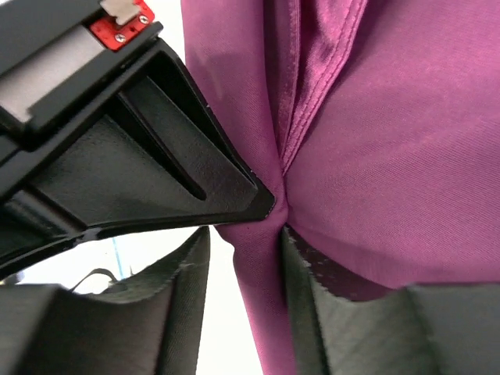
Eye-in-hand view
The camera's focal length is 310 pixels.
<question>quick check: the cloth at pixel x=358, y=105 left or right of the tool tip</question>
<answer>right</answer>
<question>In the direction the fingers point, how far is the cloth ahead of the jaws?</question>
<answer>0.018 metres</answer>
